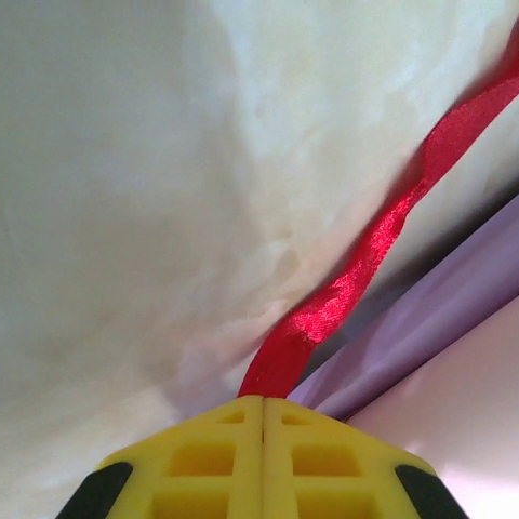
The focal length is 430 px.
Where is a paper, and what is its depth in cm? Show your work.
Pixel: (483, 261)
Edge pixels: (450, 255), (496, 309)
Size in the image = sqrt((496 - 450)^2 + (309 - 255)^2) = 71 px
True size: about 2.0 cm
Depth = focal length * true size / size in the image = 430 * 2.0 / 71 = 12.1 cm
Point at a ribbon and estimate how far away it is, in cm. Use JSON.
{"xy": [375, 243], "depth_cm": 10.8}
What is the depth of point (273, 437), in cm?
7.2
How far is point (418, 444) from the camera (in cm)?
11.7
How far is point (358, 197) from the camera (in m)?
0.094
